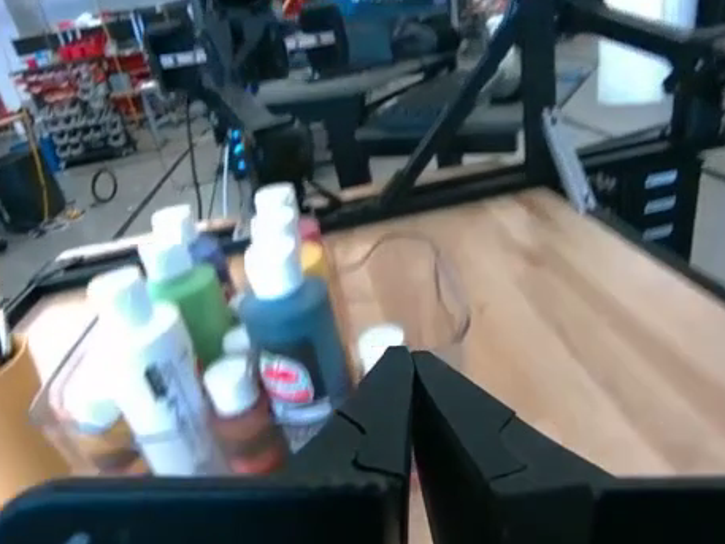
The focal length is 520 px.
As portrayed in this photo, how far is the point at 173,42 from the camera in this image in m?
0.490

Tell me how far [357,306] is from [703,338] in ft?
0.982

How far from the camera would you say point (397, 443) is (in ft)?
0.216

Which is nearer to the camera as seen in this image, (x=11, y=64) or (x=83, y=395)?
(x=83, y=395)

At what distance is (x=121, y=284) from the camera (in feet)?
0.857

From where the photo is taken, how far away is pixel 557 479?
2.21 inches

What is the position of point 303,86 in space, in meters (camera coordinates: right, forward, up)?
(-0.115, 1.010, 0.363)

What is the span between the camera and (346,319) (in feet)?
1.678

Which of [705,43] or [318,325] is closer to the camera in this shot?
[318,325]

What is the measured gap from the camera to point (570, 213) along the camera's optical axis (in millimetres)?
635

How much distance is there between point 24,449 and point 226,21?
1.288 feet

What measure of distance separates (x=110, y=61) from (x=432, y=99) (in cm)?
475.8

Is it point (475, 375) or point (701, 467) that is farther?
point (475, 375)

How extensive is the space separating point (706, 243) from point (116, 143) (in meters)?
5.427

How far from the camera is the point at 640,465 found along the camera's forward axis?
0.986ft

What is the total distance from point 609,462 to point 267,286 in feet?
0.755

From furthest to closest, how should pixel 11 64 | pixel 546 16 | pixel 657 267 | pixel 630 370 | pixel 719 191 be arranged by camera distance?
pixel 11 64, pixel 719 191, pixel 546 16, pixel 657 267, pixel 630 370

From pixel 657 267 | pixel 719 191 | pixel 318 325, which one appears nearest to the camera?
pixel 318 325

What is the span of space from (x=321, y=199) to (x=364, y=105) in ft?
0.987

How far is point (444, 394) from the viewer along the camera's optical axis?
8.2cm

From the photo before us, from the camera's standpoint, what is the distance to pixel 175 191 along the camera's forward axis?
4173mm

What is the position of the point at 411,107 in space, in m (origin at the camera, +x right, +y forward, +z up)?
(0.088, 0.924, 0.295)

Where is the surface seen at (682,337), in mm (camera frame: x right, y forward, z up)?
(249, 396, -51)
